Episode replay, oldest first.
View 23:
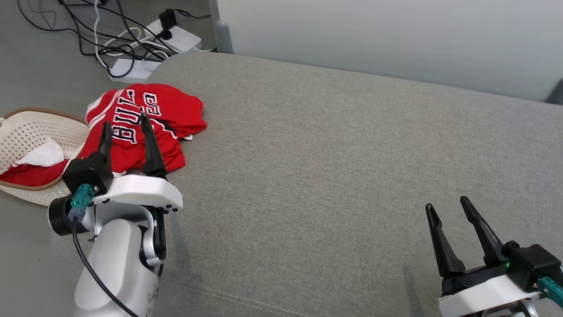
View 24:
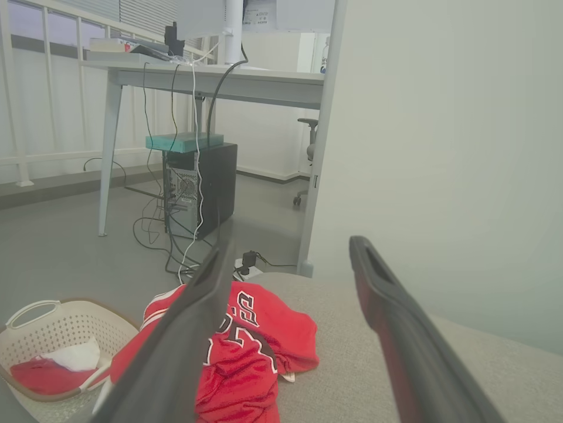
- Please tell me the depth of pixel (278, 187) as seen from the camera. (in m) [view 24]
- 2.90m
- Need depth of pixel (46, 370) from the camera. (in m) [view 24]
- 0.63m
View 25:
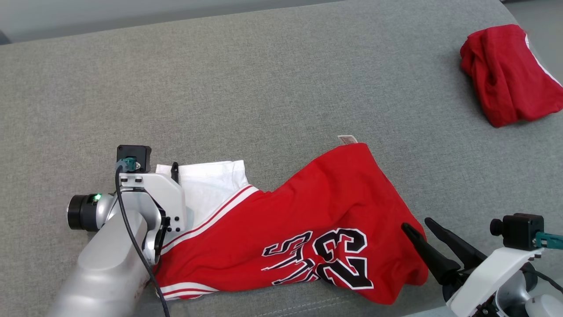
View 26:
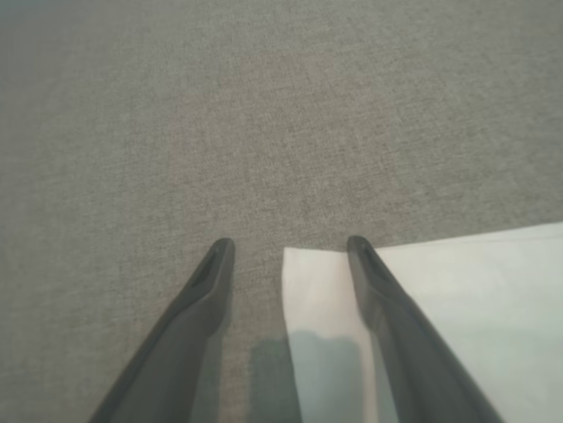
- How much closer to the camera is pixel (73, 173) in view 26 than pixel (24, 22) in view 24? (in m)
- 1.44m
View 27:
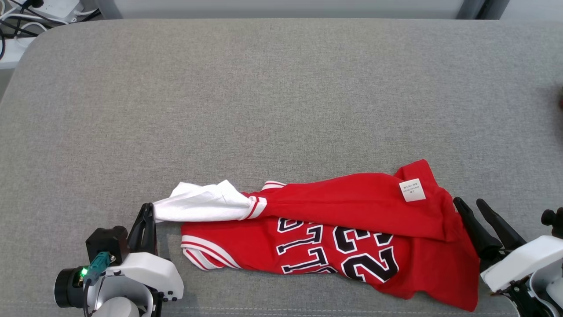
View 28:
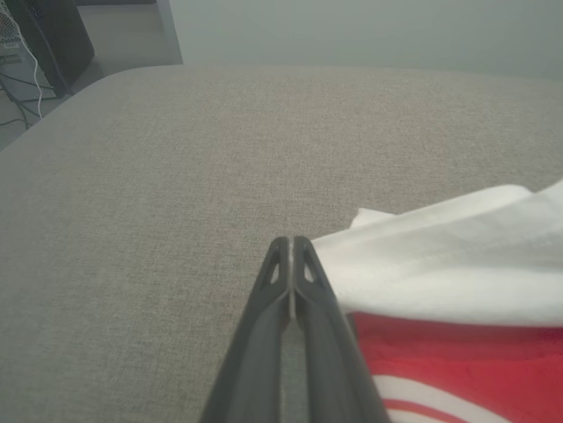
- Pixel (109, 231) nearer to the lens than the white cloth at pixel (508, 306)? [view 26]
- no
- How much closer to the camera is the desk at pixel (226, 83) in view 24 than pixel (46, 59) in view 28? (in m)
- 0.17m
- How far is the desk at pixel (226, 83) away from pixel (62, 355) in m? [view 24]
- 0.85m
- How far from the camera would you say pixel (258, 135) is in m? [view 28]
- 0.25m
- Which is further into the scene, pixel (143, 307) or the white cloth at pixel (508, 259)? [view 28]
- pixel (143, 307)
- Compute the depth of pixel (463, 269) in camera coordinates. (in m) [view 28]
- 0.11m
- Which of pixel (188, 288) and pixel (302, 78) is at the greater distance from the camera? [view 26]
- pixel (302, 78)
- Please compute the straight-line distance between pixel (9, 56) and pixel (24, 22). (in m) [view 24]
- 0.22m
